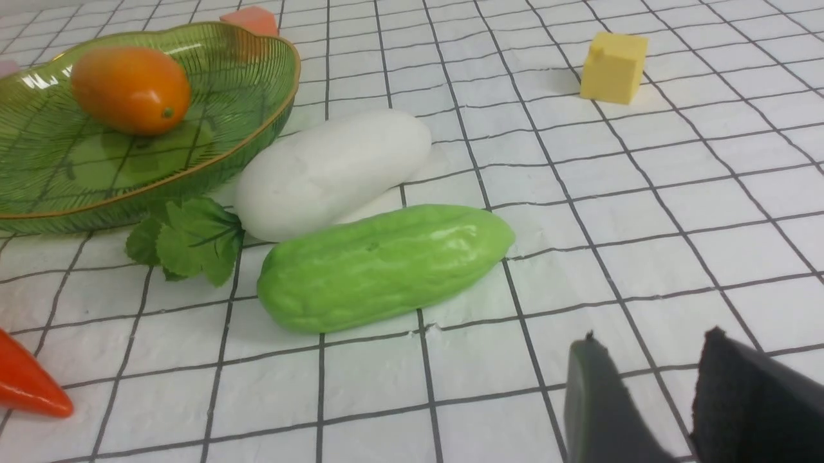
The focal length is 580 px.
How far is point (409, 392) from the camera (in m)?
0.257
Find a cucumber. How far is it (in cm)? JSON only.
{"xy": [382, 265], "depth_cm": 25.9}
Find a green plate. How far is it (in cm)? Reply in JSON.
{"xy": [84, 174], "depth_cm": 40.7}
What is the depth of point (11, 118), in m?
0.427
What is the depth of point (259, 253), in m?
0.334
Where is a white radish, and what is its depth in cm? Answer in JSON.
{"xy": [330, 168], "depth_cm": 31.6}
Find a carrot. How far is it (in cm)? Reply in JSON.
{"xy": [33, 394], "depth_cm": 25.9}
